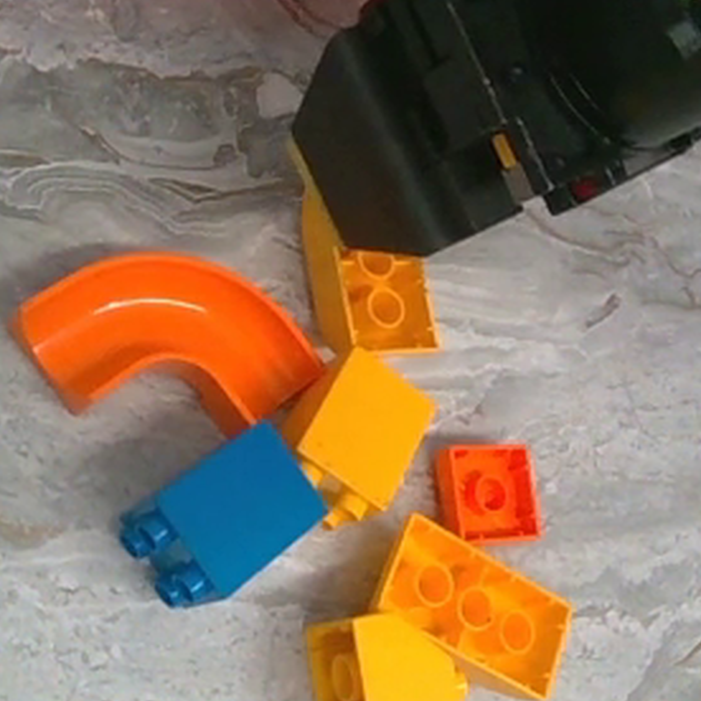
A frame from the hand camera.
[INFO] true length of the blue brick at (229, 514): 4.8 cm
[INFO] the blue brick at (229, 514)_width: 3.2 cm
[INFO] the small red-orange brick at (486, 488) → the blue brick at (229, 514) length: 10.4 cm
